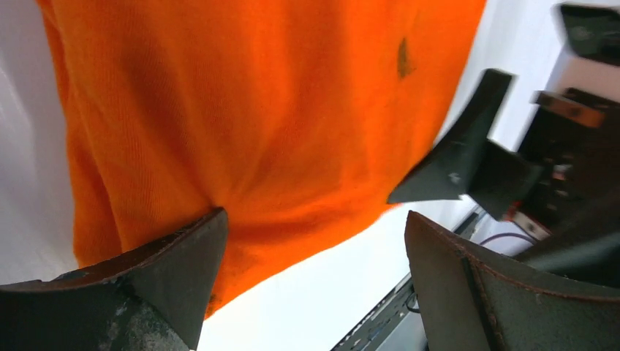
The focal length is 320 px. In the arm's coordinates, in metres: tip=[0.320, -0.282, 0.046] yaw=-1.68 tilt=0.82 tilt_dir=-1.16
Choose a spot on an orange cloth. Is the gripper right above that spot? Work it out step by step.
Orange cloth: at (256, 107)
Spot straight below the gripper: (286, 198)
Offset right in the picture ≈ -0.014 m
Offset up in the picture ≈ 0.050 m
Picture right, in the arm's axes = (cos(yaw), sin(yaw)) = (cos(-1.68), sin(-1.68)) = (-0.109, -0.994)
Picture up, in the arm's axes = (-sin(yaw), cos(yaw)) = (0.994, -0.109)
Move = offset right × picture right + offset up × picture up = -0.014 × (-0.109, -0.994) + 0.050 × (0.994, -0.109) = (0.051, 0.008) m
Goal = tip + move = (0.320, -0.282) + (0.051, 0.008) = (0.371, -0.274) m
Length of the move = √(0.051² + 0.008²) = 0.052 m
Lined up (within 0.02 m)? 0.052 ≥ 0.02, so no
